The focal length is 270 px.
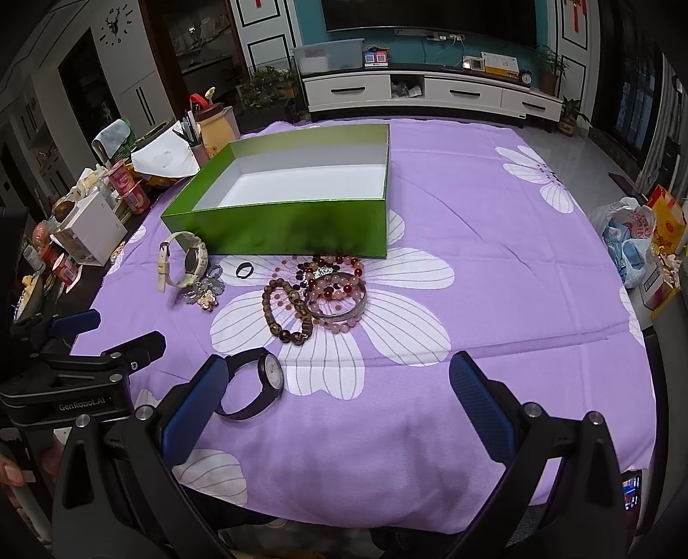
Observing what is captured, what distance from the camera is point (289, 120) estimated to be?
163.9 centimetres

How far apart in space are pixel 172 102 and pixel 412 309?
2940 mm

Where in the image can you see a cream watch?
(187, 258)

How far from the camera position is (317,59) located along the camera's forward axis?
134.6 cm

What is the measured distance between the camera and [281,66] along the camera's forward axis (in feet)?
5.163

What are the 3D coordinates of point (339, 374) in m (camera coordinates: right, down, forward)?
(0.000, 0.078, 0.208)

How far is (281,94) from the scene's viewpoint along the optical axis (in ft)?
5.357

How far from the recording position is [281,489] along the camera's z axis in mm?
152

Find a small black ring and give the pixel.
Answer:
[244, 270]

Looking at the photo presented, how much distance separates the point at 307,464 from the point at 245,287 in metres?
0.193

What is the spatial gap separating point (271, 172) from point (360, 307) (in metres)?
0.322

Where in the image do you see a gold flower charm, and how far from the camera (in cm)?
[207, 293], 26.5 cm

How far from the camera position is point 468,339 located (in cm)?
20.8

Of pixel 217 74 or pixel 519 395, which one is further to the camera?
pixel 217 74

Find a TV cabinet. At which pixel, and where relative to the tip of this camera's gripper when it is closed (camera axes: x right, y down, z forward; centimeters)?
[430,93], offset (63.2, -134.5, 131.1)

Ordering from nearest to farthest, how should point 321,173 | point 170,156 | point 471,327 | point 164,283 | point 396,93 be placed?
1. point 471,327
2. point 164,283
3. point 321,173
4. point 170,156
5. point 396,93

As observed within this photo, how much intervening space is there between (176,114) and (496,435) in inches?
119.98

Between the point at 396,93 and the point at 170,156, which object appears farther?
the point at 396,93

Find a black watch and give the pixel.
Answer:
(258, 383)

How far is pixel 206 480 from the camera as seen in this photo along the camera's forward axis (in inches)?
6.04

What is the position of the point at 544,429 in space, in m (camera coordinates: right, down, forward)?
(0.060, 0.044, 0.051)

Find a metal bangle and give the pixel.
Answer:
(323, 295)

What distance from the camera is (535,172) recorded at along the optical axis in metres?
0.353
